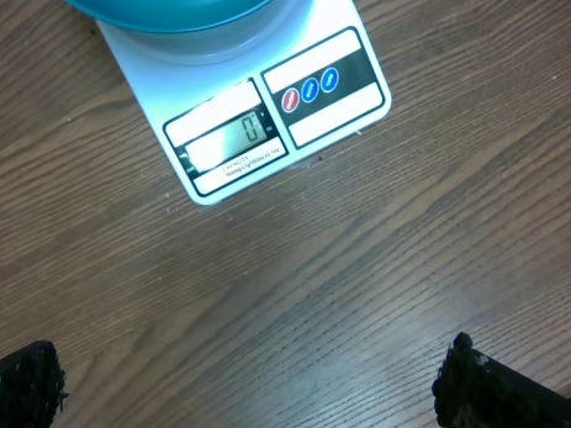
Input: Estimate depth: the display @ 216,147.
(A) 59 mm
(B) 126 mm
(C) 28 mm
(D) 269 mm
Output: (D)
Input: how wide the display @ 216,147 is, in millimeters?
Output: 20 mm
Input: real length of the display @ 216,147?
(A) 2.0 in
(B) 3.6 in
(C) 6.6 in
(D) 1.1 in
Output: (A)
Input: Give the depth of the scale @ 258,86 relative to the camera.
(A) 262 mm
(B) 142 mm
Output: (A)
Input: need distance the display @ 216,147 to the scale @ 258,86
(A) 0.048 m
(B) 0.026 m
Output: (A)
